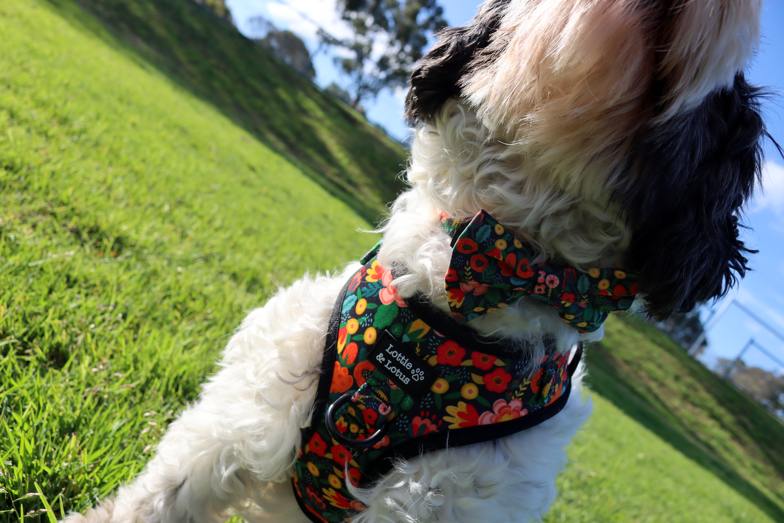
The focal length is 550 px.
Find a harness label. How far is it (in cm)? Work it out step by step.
Location: (401, 365)
Edge pixels: (375, 343), (428, 388)
Size in the image = √((428 − 375)² + (388 − 343)²) = 70 px
Actual size ≈ 3.7 cm
Distance = focal length × actual size / size in the image = 550 × 3.7 / 70 = 29.1 cm
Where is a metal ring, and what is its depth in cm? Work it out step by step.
Location: (343, 438)
Edge pixels: (327, 409), (373, 445)
Size in the image = √((373 − 327)² + (445 − 409)²) = 58 px
Actual size ≈ 3.0 cm
Distance = focal length × actual size / size in the image = 550 × 3.0 / 58 = 28.4 cm
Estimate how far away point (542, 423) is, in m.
0.299
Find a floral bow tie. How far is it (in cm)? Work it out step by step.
Location: (516, 278)
Edge pixels: (452, 259), (630, 306)
Size in the image = √((630 − 452)² + (306 − 259)²) = 184 px
Actual size ≈ 9.3 cm
Distance = focal length × actual size / size in the image = 550 × 9.3 / 184 = 27.8 cm
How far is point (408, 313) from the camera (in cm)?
30.0
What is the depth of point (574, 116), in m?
0.258
